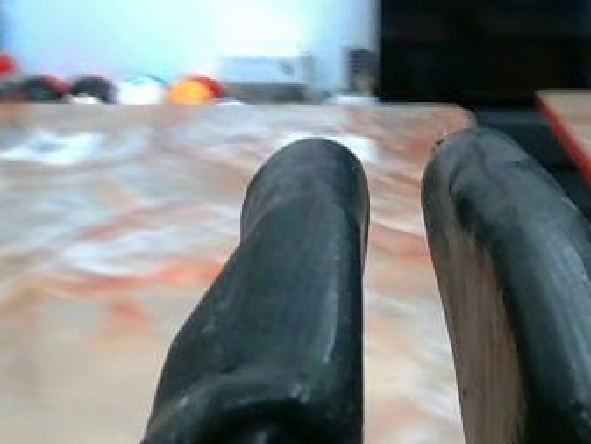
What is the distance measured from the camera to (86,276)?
0.487 meters

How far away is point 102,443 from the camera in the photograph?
0.325m

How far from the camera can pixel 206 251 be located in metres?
0.514

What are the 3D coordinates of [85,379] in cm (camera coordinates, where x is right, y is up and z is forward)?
(-10.7, -8.1, 37.5)

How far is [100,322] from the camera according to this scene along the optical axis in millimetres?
430

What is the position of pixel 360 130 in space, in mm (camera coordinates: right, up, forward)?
(76, 105, 829)

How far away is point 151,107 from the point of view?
96.7 cm

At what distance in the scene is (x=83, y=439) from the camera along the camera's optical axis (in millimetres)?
329

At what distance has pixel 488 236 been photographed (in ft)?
0.234

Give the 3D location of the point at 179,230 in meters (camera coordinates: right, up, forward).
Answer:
(-0.087, -0.008, 0.555)

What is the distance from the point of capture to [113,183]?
667 millimetres

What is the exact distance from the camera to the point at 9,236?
0.560 meters
